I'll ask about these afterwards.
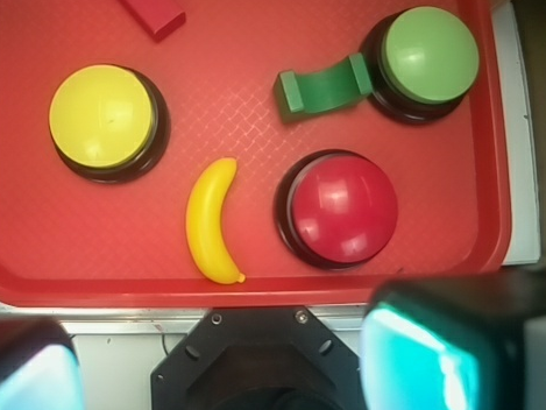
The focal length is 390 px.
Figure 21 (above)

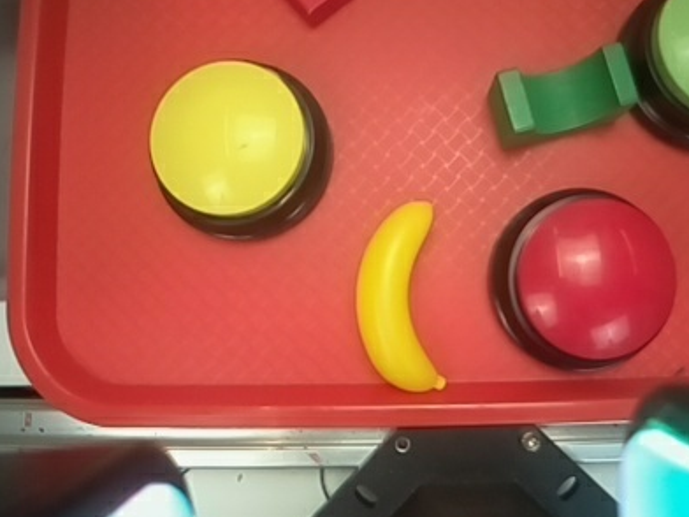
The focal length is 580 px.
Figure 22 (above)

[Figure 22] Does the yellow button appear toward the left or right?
left
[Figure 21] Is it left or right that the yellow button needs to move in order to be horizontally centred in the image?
right
